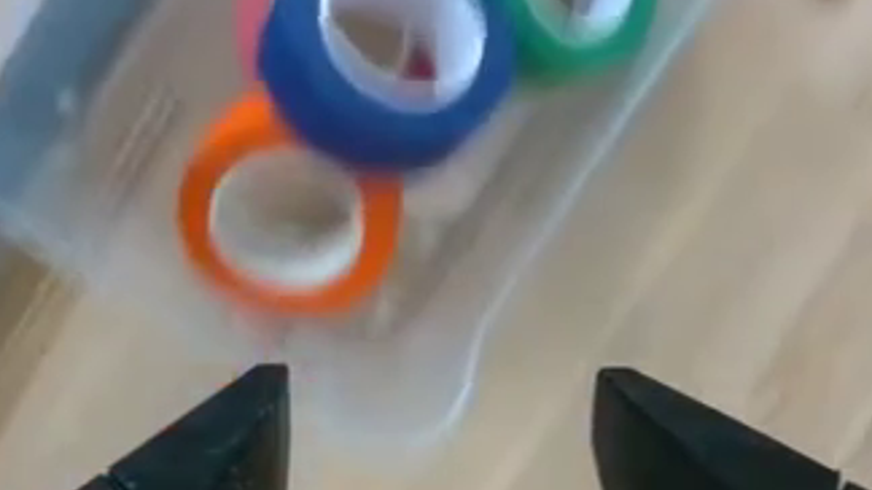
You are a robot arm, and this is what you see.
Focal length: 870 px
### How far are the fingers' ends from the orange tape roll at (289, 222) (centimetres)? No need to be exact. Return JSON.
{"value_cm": 17}

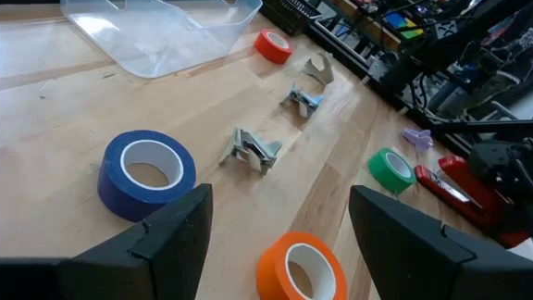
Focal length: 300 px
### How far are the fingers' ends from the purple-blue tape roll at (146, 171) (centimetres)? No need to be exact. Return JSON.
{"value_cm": 15}

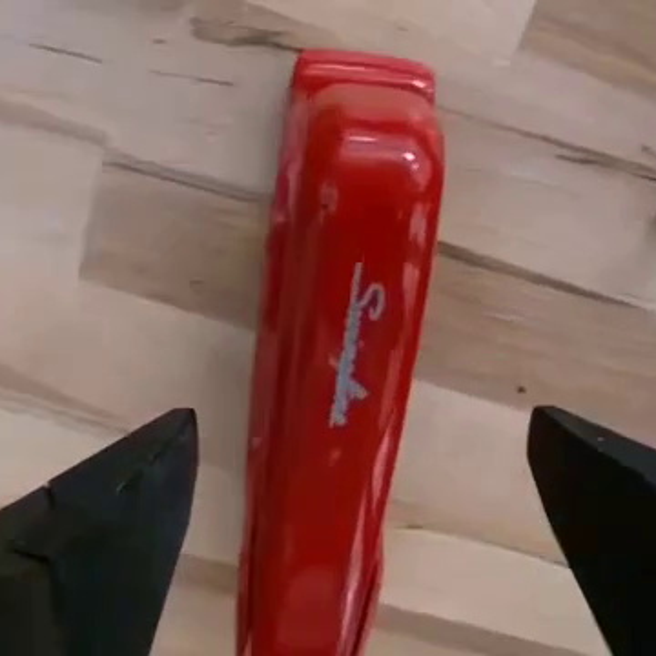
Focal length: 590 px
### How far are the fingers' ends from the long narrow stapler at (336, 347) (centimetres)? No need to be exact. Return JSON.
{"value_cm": 2}

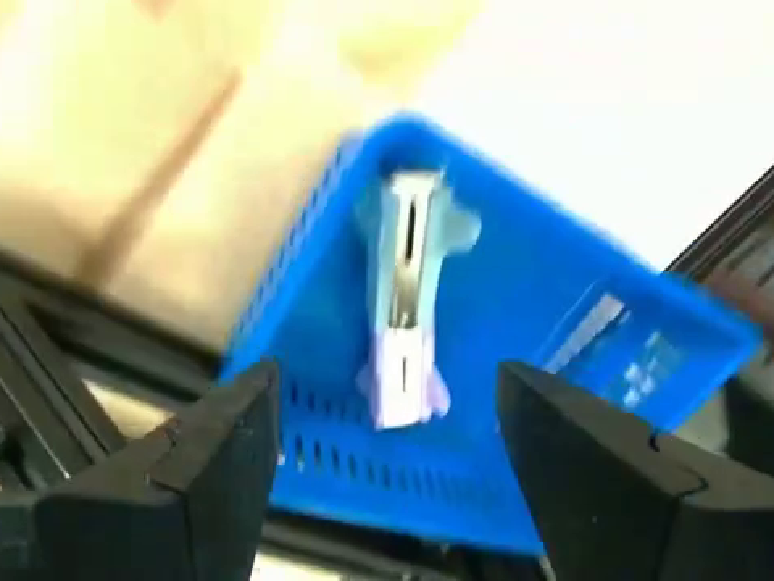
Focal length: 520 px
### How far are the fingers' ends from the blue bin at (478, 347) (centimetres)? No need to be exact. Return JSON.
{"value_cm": 12}

